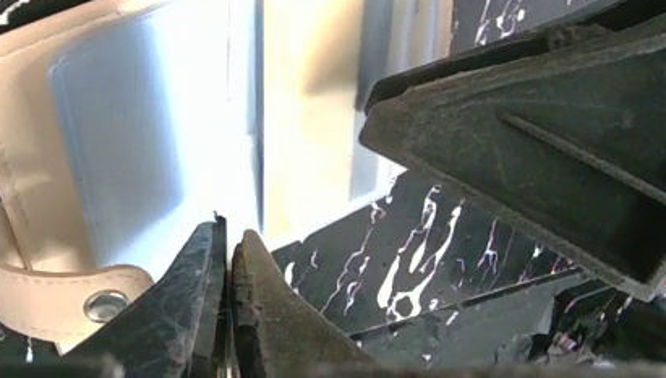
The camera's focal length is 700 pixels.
(1) what depth is pixel [606, 137] at
No need to be exact.
Solution: 180mm
(2) From the camera's point of view, is pixel [430, 312] or pixel [93, 292] farther away?
Solution: Pixel [430, 312]
(3) Is it pixel [522, 12] or pixel [559, 244] that's farther from the camera?
Solution: Pixel [522, 12]
(4) How far does pixel [548, 268] lie from the point of view of this shot? No need to be exact.
Solution: 438mm
(5) Report the point-to-point distance between pixel [430, 312] and pixel [559, 244]. No need to be exact.
Solution: 177mm
(6) Estimate depth: pixel [276, 13]. No need to be exact.
Solution: 184mm
(7) What's the spatial distance between pixel [93, 292] and pixel [606, 137]? No need to be exact.
Solution: 128mm
